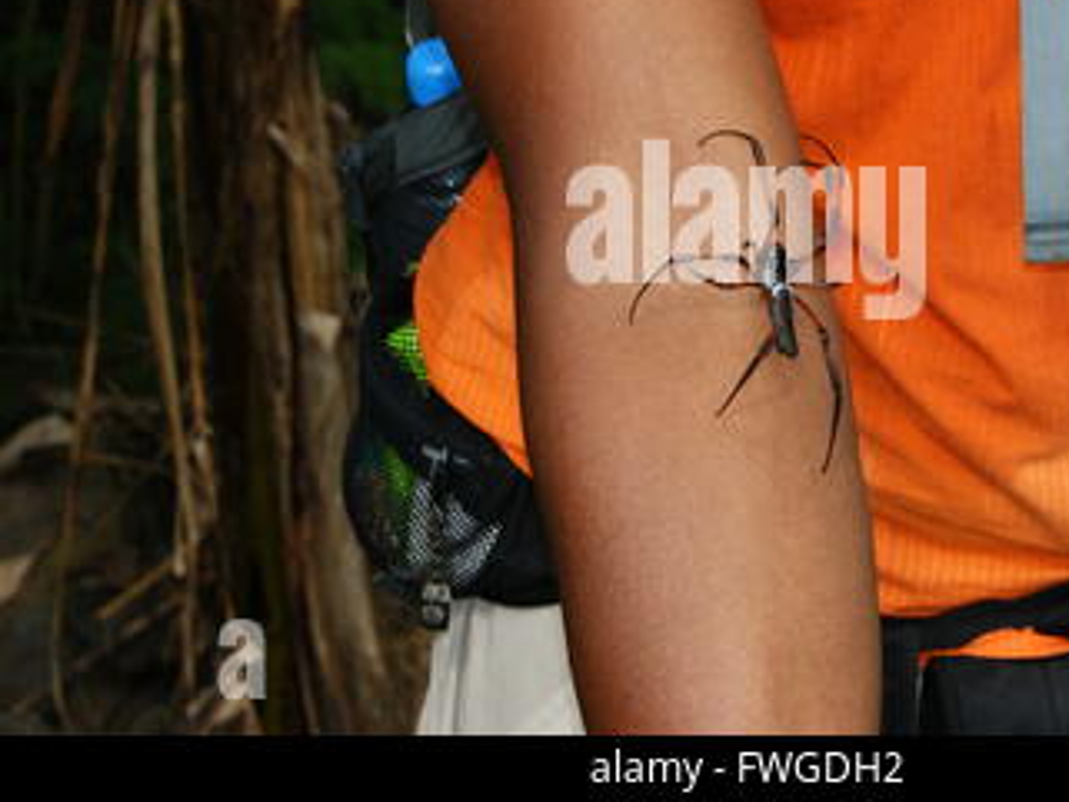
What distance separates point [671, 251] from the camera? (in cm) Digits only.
77
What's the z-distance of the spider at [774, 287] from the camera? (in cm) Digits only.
78
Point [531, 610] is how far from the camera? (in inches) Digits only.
43
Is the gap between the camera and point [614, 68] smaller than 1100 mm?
yep
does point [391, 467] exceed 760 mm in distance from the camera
yep
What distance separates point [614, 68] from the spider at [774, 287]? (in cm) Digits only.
8
